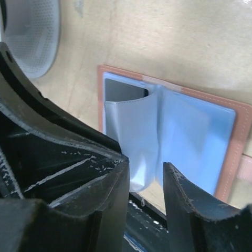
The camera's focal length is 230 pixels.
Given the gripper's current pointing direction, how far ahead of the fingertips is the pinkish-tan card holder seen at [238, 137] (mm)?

32 mm

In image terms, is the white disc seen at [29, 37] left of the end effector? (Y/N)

Y

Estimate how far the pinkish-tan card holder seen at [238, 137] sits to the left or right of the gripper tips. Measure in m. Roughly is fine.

right: 0.07 m

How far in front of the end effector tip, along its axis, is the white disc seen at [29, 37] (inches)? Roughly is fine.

8 in

